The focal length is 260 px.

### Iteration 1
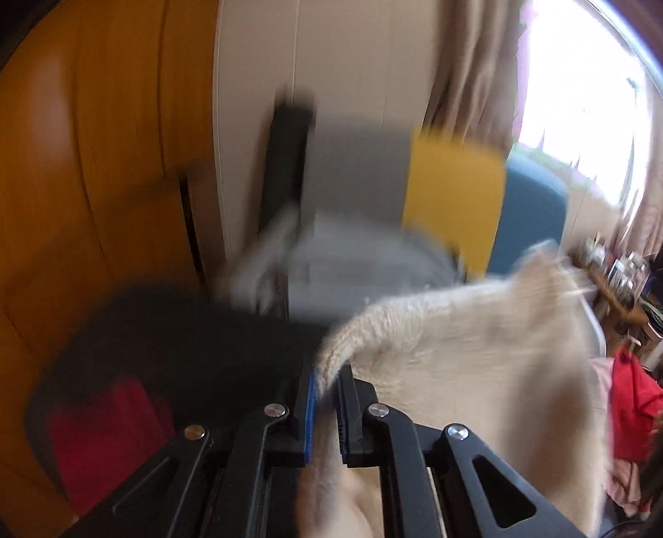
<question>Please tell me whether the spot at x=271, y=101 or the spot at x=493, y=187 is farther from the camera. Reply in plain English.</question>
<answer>The spot at x=271, y=101 is further.</answer>

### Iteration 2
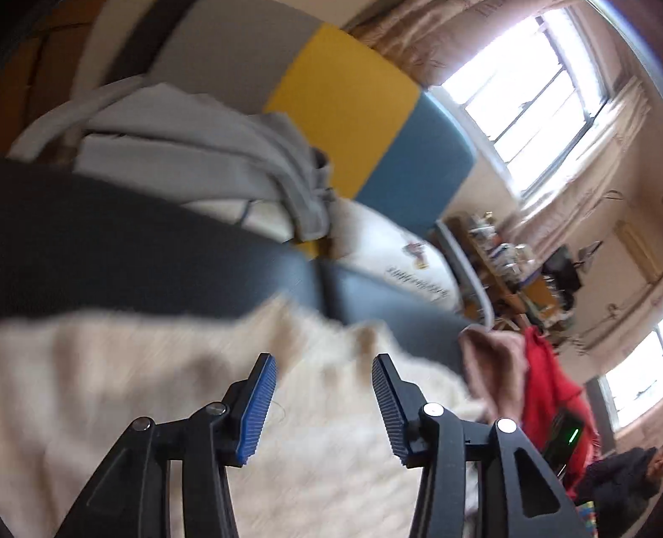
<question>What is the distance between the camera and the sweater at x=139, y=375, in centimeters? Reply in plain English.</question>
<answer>Maybe 10.3 cm.</answer>
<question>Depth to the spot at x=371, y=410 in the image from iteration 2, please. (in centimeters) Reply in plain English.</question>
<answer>It's about 17.8 cm away.</answer>

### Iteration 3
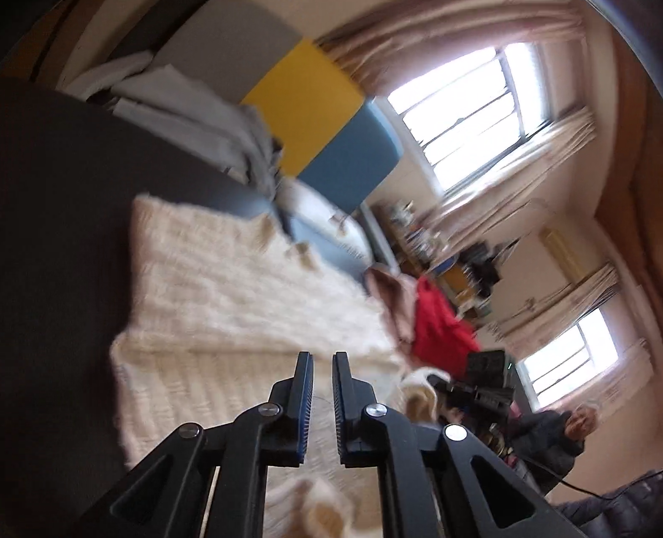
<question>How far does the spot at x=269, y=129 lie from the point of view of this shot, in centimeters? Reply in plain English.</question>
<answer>Approximately 85.3 cm.</answer>

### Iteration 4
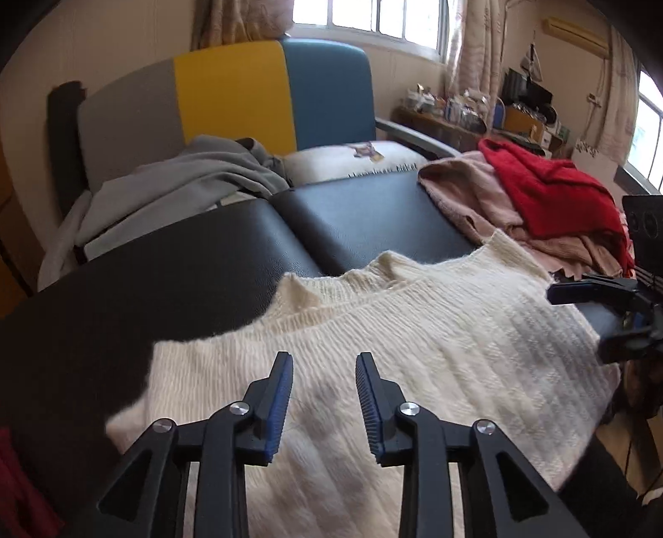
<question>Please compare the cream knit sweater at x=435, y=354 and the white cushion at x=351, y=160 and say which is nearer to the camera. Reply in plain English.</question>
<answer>The cream knit sweater is in front.</answer>
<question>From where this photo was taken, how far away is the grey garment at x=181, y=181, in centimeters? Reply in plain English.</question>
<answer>Estimated at 55.0 cm.</answer>

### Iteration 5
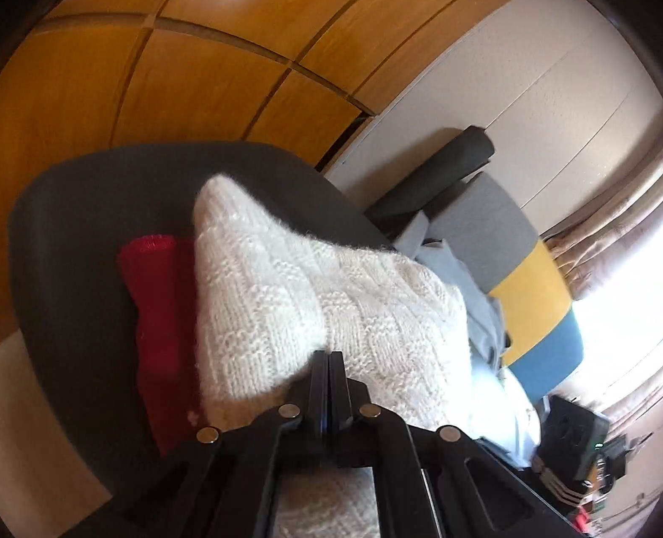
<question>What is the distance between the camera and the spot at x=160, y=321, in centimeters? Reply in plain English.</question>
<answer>About 14.0 cm from the camera.</answer>
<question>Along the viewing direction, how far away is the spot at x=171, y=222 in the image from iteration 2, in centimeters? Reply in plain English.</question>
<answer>Somewhere near 21.8 cm.</answer>
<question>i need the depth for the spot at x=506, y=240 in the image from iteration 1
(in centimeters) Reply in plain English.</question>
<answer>It's 82.3 cm away.</answer>
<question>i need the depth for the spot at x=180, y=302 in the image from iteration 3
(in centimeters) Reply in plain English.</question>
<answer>Its depth is about 19.0 cm.</answer>
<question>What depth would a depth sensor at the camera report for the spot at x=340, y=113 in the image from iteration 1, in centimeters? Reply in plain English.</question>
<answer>98.1 cm, roughly.</answer>
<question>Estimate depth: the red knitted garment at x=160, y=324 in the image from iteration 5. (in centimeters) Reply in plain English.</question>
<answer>The depth is 13.9 cm.</answer>
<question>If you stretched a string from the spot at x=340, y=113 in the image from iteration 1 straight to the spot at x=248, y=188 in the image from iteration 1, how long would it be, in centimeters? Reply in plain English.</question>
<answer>About 58.8 cm, straight-line.</answer>
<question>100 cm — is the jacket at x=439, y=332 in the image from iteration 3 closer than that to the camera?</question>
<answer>Yep</answer>
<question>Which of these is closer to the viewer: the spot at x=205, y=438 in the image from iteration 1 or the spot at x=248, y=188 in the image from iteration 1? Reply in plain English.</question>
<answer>The spot at x=205, y=438 in the image from iteration 1 is nearer.</answer>
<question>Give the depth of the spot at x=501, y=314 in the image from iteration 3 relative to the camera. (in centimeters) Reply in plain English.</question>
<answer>About 283.1 cm from the camera.</answer>
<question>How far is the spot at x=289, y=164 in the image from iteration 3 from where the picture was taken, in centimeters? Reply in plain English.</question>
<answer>The camera is 97.8 cm from the spot at x=289, y=164 in the image from iteration 3.</answer>
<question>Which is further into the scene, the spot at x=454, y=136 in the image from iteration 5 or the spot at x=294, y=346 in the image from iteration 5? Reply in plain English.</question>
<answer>The spot at x=454, y=136 in the image from iteration 5, it's more distant.</answer>
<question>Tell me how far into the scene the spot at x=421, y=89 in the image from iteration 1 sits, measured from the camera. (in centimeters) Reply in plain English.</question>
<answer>Close to 85.1 cm.</answer>
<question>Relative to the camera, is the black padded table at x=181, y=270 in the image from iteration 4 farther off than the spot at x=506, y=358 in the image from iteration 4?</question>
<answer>Yep</answer>
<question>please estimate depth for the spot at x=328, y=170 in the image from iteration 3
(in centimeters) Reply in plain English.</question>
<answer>That's 106.0 cm.</answer>
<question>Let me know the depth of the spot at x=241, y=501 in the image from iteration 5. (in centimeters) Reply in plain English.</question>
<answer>About 3.7 cm from the camera.</answer>
